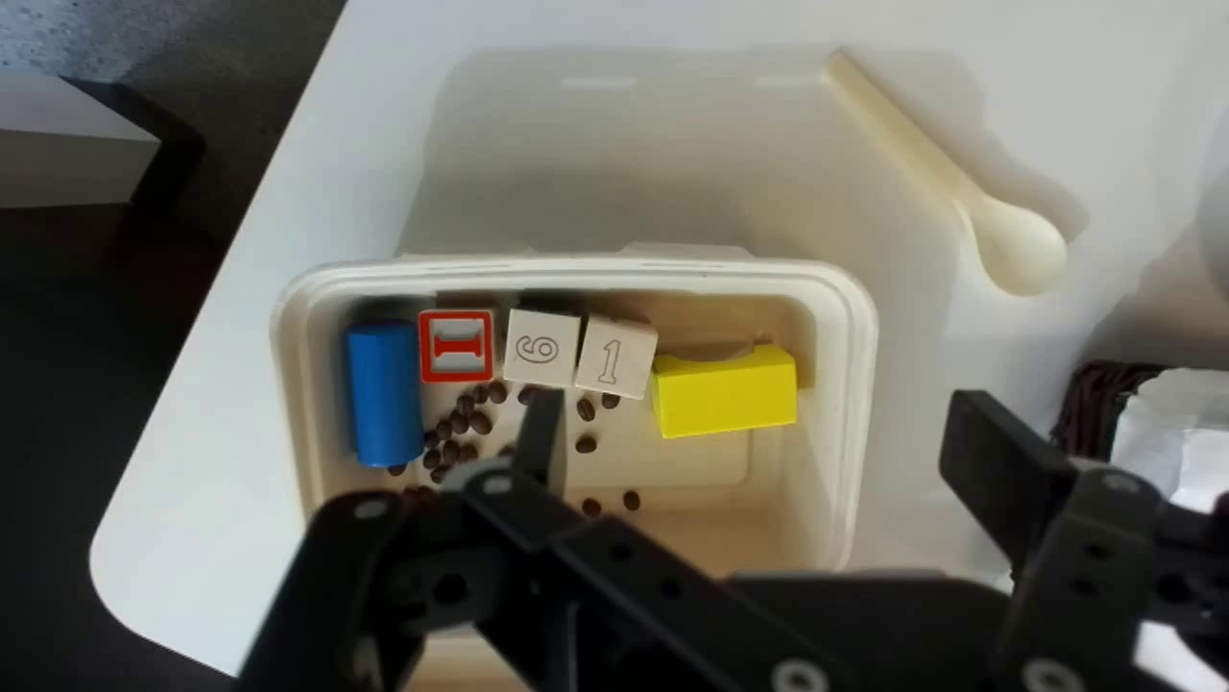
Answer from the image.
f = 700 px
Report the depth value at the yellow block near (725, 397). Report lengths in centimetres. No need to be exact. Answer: The yellow block near (725, 397) sits about 30 cm away.
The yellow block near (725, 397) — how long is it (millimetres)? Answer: 63 mm, roughly.
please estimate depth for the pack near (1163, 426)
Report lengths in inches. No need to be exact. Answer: That's 11 in.
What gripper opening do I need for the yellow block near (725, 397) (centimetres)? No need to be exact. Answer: Roughly 3 cm.
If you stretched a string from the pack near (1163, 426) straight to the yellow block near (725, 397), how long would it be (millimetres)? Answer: Just about 165 mm.
